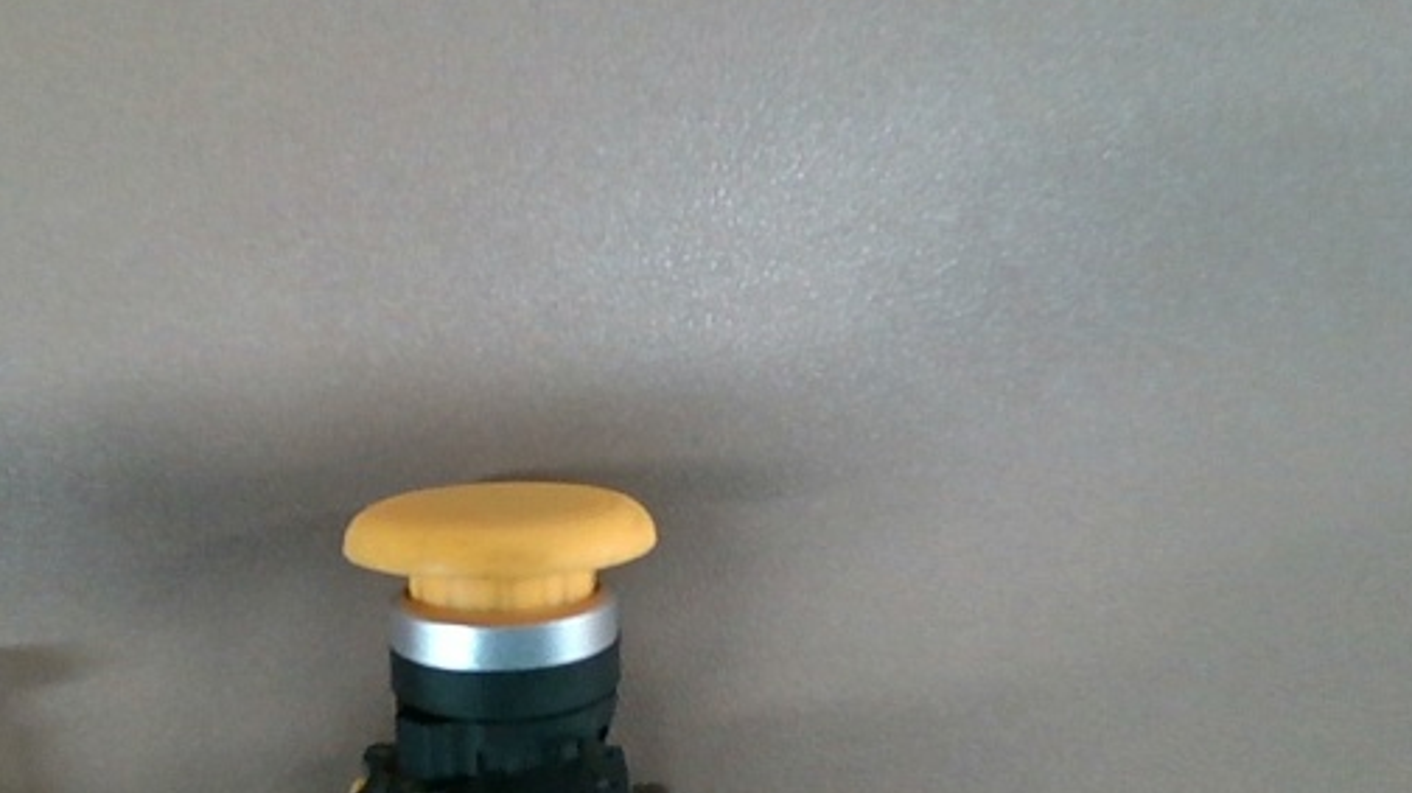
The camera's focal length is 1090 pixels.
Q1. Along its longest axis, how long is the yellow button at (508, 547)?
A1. around 39 mm

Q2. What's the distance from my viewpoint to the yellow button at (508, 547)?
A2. around 130 mm

